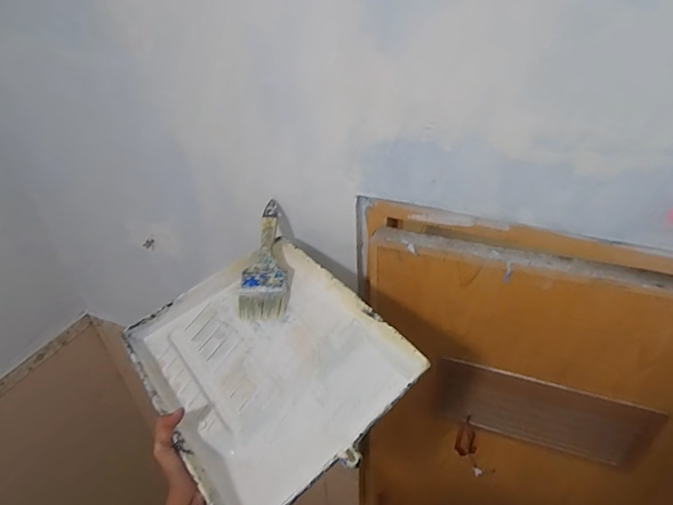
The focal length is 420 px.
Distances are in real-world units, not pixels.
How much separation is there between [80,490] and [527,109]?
1.574 metres

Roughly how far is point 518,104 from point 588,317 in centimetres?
34.3

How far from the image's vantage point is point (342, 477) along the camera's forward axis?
2005 mm

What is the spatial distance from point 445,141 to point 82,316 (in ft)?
3.947

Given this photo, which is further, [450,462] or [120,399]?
[120,399]

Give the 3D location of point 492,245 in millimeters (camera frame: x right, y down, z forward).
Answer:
(242, -10, 654)

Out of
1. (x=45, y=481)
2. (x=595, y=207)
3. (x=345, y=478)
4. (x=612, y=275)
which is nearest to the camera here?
(x=595, y=207)

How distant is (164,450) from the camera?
496 millimetres

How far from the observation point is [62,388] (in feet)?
4.186

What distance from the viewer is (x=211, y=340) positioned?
63.0cm

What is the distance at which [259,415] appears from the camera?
1.835ft

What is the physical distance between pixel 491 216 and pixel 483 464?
627 millimetres

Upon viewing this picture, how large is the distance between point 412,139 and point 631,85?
249mm

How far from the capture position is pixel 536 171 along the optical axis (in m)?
0.529

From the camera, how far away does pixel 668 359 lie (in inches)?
24.38

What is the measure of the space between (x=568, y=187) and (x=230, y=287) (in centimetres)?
50.8

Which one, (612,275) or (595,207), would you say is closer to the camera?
(595,207)

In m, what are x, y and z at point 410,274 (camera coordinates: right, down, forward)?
(0.123, 0.037, 0.700)

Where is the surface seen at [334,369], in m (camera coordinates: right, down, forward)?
(-0.003, 0.163, 0.592)

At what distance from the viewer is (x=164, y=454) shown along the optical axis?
1.624 ft

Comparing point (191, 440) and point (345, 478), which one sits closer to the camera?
point (191, 440)

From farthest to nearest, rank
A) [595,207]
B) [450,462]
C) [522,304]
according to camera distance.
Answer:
[450,462]
[522,304]
[595,207]

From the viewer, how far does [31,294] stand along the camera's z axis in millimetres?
945
